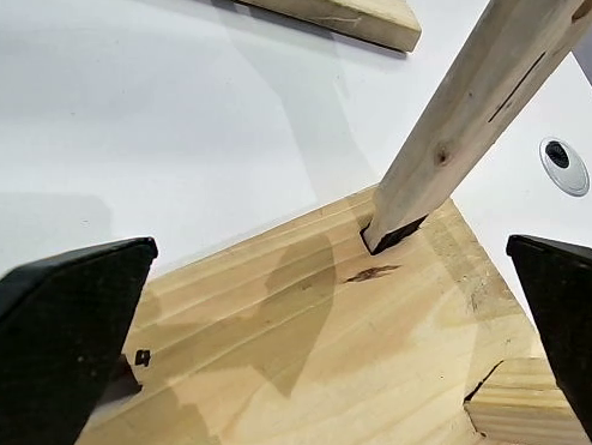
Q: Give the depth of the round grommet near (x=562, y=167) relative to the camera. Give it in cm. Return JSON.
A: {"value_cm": 31.0}
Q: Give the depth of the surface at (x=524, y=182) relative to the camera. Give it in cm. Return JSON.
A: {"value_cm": 28.2}
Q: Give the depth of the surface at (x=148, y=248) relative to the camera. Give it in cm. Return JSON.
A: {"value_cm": 9.8}
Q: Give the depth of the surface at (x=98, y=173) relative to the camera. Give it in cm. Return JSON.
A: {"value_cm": 17.5}
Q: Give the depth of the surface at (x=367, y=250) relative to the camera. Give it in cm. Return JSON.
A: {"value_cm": 18.5}
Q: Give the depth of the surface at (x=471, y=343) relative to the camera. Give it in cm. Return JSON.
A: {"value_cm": 18.2}
